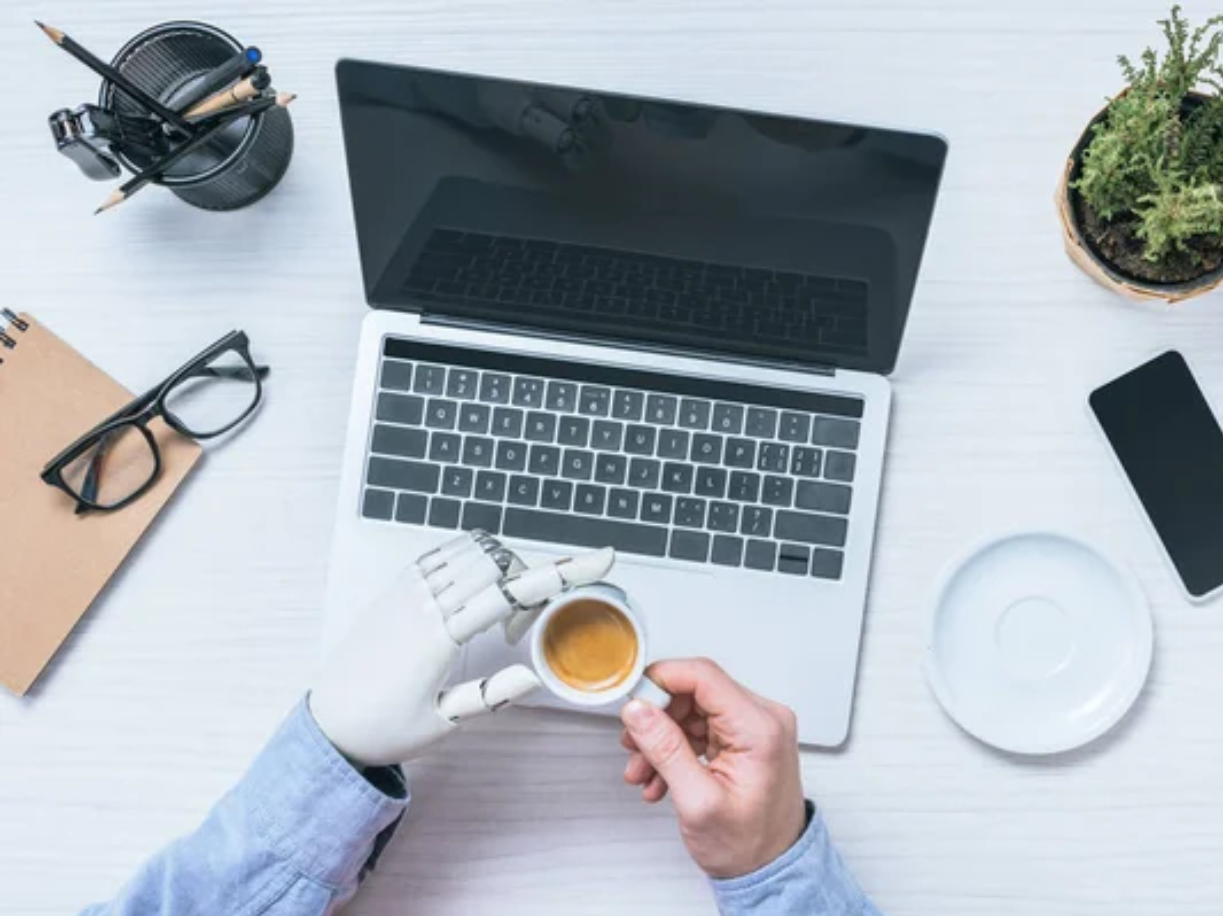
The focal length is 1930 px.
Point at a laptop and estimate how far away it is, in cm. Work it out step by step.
Location: (629, 359)
Opposite edges: (340, 74), (863, 584)
Span in the image = √((863 − 340)² + (584 − 74)²) = 730 px
Real span ≈ 40.6 cm
Depth = focal length × real span ÷ span in the image = 1930 × 40.6 ÷ 730 = 107.3 cm
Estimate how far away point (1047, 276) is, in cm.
110.6
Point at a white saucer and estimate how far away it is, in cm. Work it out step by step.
Location: (1038, 643)
Opposite edges: (928, 676), (1150, 614)
Span in the image = √((1150 − 928)² + (676 − 614)²) = 230 px
Real span ≈ 13.0 cm
Depth = focal length × real span ÷ span in the image = 1930 × 13.0 ÷ 230 = 109.1 cm
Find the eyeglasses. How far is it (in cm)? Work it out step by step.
Location: (180, 407)
Opposite edges: (65, 492), (251, 361)
Span in the image = √((251 − 65)² + (492 − 361)²) = 228 px
Real span ≈ 12.9 cm
Depth = focal length × real span ÷ span in the image = 1930 × 12.9 ÷ 228 = 109.2 cm
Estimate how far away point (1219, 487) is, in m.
1.088
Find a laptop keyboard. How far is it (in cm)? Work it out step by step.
Location: (611, 458)
Opposite edges: (372, 425), (850, 490)
Span in the image = √((850 − 372)² + (490 − 425)²) = 482 px
Real span ≈ 26.9 cm
Depth = focal length × real span ÷ span in the image = 1930 × 26.9 ÷ 482 = 107.7 cm
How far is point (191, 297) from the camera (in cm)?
111.1
